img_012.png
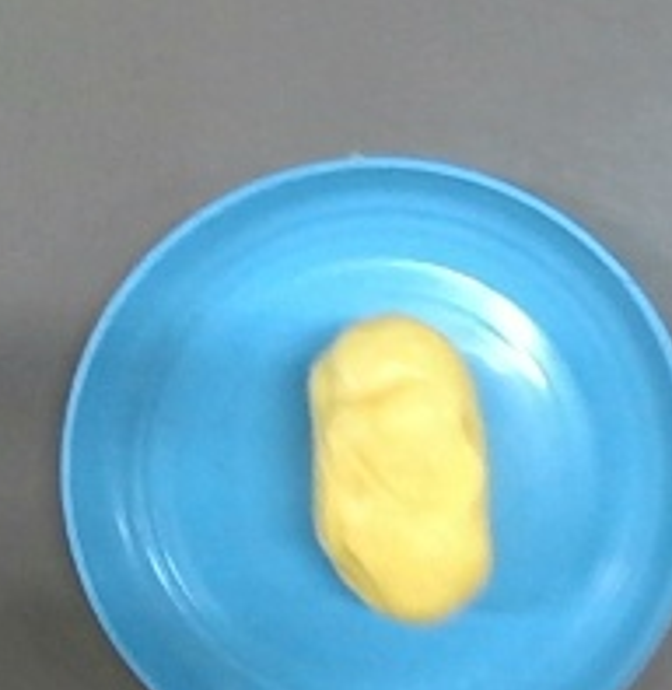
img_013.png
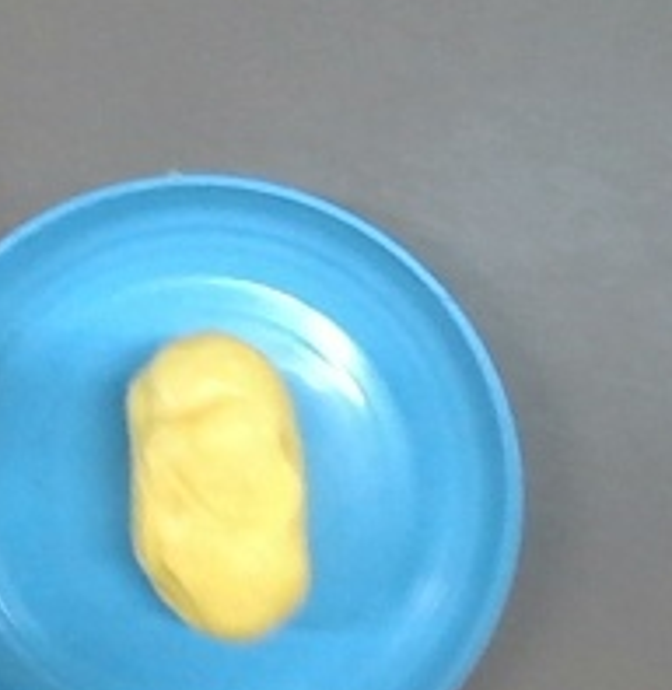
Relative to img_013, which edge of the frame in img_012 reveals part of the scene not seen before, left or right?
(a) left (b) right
(a)
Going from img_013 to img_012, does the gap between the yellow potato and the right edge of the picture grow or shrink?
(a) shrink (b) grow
(a)
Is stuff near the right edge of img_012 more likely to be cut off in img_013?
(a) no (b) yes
(a)
